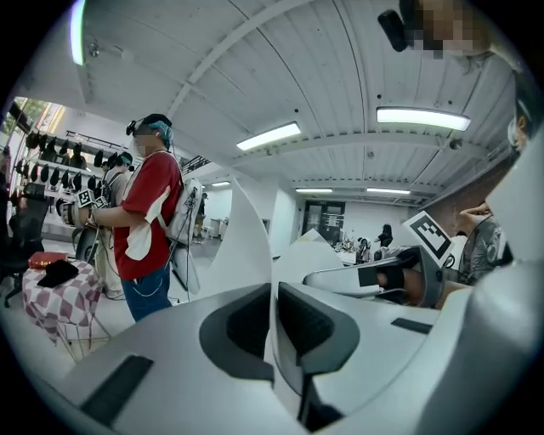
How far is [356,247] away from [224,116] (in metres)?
4.470

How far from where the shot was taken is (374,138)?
62.62 inches

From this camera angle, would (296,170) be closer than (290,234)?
Yes

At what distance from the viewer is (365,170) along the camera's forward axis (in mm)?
2835

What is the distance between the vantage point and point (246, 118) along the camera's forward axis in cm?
193.7

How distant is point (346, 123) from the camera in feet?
5.382

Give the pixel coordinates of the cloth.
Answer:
[71,296]

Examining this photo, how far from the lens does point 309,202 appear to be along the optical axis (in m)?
5.484

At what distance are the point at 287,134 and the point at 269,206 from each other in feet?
8.703

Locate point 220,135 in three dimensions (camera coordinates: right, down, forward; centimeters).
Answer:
(-121.4, -190.4, 247.1)

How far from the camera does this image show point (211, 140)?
2687 millimetres

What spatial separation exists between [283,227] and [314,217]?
157.1cm

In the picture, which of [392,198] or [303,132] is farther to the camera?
[392,198]

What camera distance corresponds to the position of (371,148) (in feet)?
6.534

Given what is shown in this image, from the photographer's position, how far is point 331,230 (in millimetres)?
4934

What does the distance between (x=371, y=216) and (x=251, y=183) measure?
15.546 ft

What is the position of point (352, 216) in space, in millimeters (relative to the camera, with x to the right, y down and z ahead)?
(3051, -134, 4584)

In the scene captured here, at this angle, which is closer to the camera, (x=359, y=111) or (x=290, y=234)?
(x=359, y=111)
